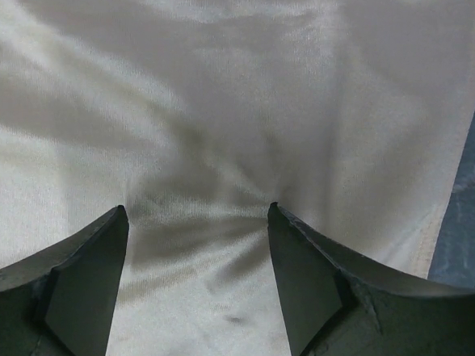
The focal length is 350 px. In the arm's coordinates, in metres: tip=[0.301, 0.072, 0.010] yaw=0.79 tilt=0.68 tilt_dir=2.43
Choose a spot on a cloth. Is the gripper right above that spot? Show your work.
Cloth: pixel (103, 77)
Spot straight below the gripper: (198, 210)
Offset right in the image ≈ -0.039 m
Offset up in the image ≈ 0.057 m
Image right, in the arm's axes = (cos(yaw), sin(yaw)) = (cos(0.79), sin(0.79)) = (0.704, 0.710)
Image up, in the arm's axes = (-sin(yaw), cos(yaw)) = (-0.710, 0.704)
Move = offset right × image right + offset up × image up = -0.039 × (0.704, 0.710) + 0.057 × (-0.710, 0.704) = (-0.068, 0.012) m
Target = tip + move = (0.301, 0.072) + (-0.068, 0.012) = (0.233, 0.084) m
Length of the move = √((-0.068)² + 0.012²) = 0.069 m
Lined up (within 0.02 m)? 0.069 ≥ 0.02, so no
